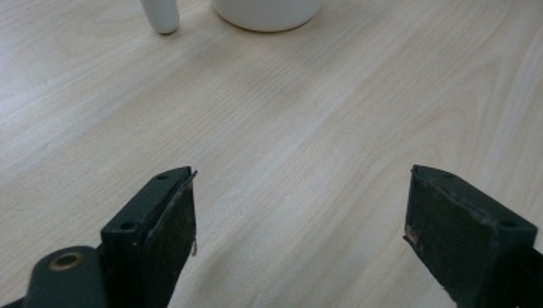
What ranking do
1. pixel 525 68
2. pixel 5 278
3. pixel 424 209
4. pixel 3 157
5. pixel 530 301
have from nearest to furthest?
pixel 530 301 < pixel 424 209 < pixel 5 278 < pixel 3 157 < pixel 525 68

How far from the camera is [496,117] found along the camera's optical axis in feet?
0.54

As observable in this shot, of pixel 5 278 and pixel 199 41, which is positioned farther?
pixel 199 41

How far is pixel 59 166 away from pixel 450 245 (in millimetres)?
152

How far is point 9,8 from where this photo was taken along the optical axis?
0.21 meters

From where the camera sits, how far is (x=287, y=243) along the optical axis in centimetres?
12.6

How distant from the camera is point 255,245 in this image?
0.411 feet

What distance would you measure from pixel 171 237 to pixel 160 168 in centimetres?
7.1

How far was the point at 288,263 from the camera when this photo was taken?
0.12 metres

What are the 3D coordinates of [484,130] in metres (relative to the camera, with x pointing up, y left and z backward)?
(0.011, -0.105, -0.158)

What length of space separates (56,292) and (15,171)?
11.6 cm

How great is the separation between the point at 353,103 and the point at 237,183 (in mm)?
73

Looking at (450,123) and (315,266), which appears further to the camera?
(450,123)

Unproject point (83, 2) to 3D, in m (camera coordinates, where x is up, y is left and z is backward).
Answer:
(0.097, 0.120, -0.212)

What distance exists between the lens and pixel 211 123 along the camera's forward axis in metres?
0.16

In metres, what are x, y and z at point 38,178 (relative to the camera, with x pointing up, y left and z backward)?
(-0.011, 0.100, -0.140)

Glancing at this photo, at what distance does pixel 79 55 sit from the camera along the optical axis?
184mm

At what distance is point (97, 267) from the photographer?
6.0cm

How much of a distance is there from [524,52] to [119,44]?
0.775ft

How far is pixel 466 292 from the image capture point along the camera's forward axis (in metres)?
0.07

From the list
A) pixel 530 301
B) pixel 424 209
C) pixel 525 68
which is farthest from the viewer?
pixel 525 68

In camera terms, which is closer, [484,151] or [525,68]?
[484,151]
